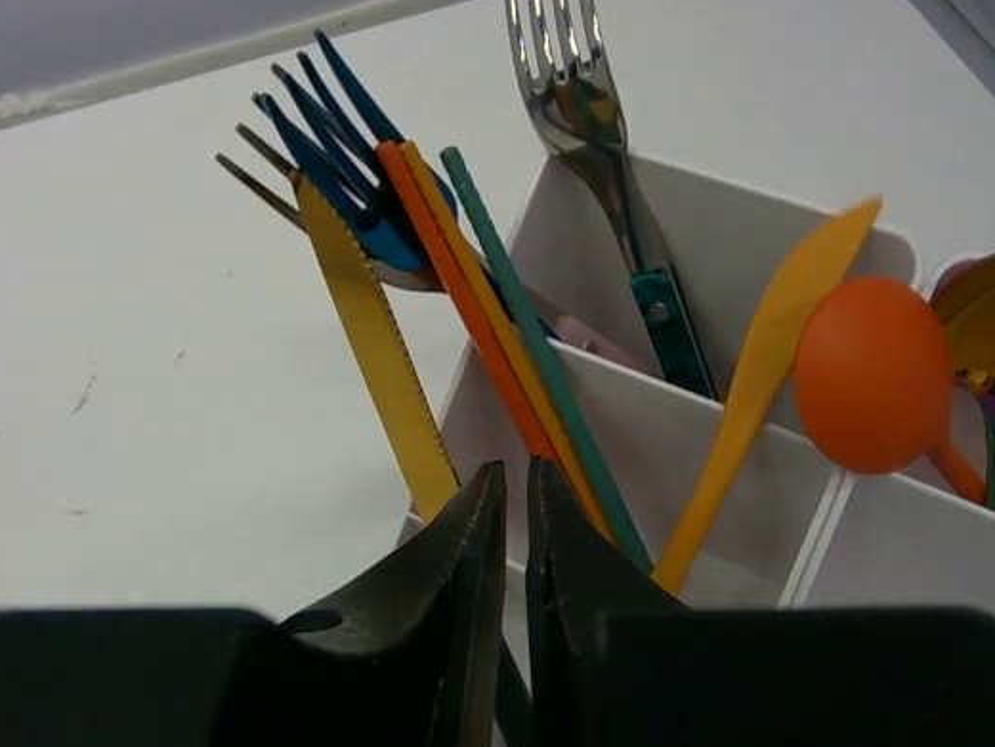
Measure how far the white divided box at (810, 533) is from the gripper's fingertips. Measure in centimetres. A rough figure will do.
7 cm
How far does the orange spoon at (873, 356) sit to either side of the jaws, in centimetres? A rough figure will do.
right: 7 cm
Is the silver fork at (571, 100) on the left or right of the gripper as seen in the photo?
right
